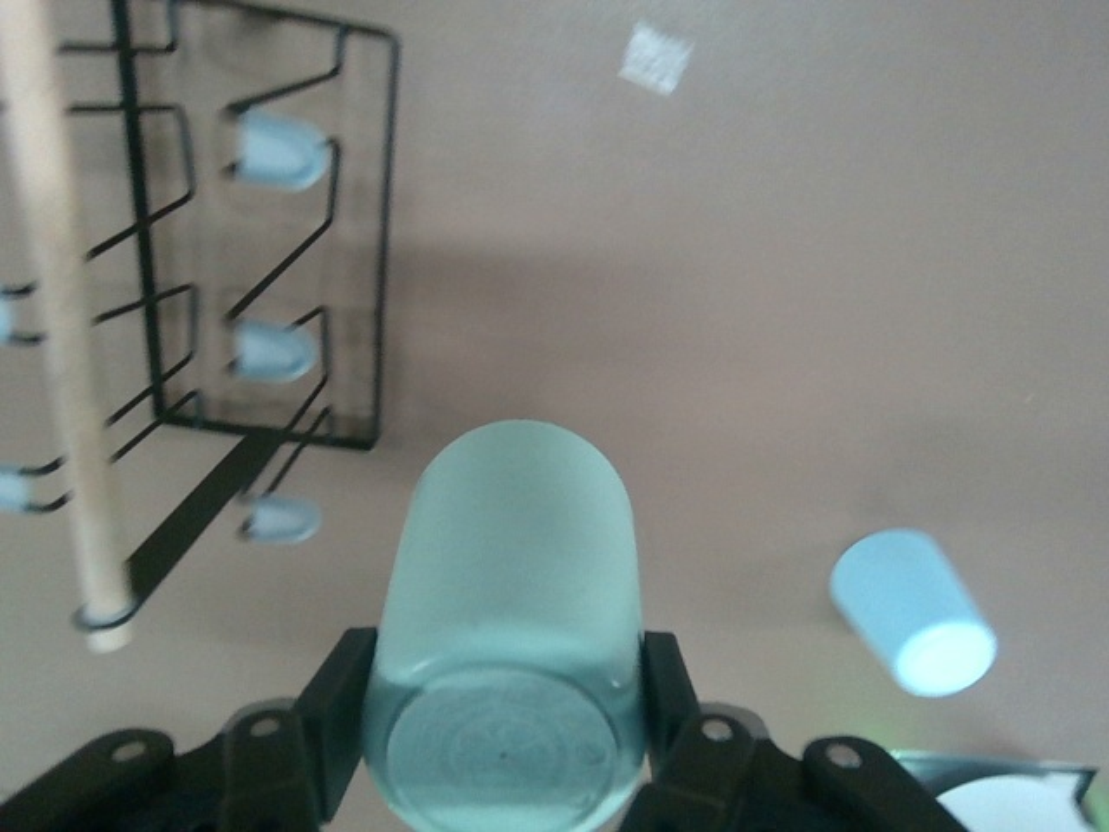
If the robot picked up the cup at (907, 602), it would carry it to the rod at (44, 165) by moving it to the left in the frame.
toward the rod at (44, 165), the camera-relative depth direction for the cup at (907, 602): closer
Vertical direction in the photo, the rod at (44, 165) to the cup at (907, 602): down.
